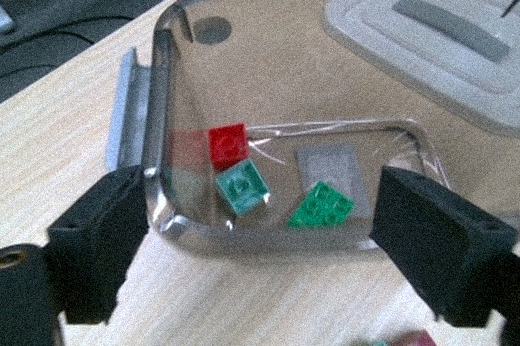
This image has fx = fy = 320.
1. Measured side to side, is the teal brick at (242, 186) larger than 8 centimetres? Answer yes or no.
No
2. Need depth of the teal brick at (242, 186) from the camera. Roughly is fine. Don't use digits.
Twenty-six centimetres
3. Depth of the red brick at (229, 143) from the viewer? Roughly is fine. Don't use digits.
Twenty-seven centimetres
